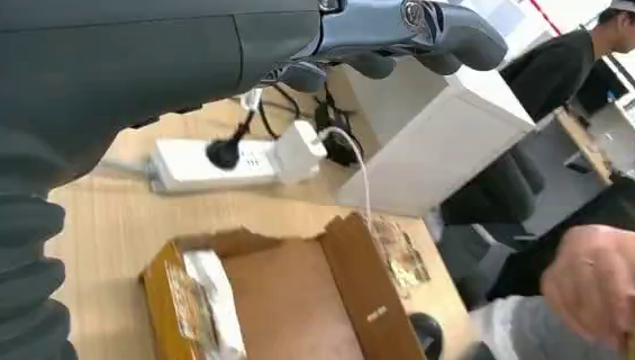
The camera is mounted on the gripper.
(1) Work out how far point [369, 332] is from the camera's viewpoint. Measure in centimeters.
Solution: Roughly 53.7cm.
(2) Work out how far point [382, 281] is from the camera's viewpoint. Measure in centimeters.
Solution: Roughly 53.4cm.
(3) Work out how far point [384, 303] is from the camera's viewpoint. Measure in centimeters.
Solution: Roughly 52.8cm.
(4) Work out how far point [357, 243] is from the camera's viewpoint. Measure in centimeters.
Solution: Roughly 56.8cm.
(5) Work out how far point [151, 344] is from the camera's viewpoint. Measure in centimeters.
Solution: Roughly 42.6cm.
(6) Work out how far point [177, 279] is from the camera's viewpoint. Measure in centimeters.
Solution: Roughly 42.3cm.
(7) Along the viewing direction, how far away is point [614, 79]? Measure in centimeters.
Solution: Estimated at 234.4cm.
